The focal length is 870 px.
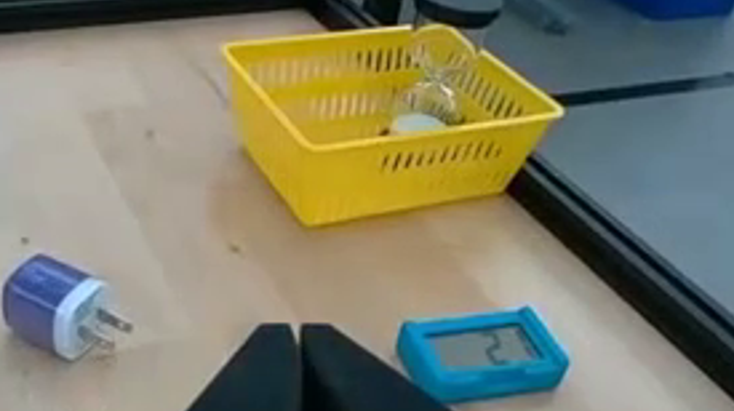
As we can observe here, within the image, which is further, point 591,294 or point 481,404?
point 591,294

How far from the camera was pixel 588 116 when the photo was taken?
2401 millimetres

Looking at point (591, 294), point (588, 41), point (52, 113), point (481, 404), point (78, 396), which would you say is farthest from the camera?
point (588, 41)

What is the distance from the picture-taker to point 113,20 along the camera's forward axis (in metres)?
0.594

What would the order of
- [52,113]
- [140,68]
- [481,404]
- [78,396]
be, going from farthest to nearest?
[140,68], [52,113], [481,404], [78,396]

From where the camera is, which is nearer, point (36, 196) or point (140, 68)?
point (36, 196)

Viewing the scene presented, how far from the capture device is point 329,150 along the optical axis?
1.334ft

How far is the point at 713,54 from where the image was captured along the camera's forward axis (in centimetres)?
287.0

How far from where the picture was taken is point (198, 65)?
565 millimetres

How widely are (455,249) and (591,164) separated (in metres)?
1.810

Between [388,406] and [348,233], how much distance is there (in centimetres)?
36.4

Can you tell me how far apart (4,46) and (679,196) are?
185.9 cm

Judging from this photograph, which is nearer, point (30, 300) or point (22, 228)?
point (30, 300)

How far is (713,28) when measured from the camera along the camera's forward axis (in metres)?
3.061

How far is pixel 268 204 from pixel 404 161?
74mm

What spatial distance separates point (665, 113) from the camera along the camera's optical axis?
2489 mm

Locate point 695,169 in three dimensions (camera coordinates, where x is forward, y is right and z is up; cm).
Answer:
(225.1, 77.2, 8.7)

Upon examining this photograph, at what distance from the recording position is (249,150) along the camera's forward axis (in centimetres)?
47.5

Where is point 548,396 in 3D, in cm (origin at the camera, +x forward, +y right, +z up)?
(38.0, 7.3, -8.0)

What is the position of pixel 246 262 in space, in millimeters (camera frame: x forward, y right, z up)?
(411, -58, -27)

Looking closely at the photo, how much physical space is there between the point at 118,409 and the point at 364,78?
0.876ft

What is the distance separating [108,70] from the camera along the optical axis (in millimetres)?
538

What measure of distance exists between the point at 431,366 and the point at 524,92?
18.4cm
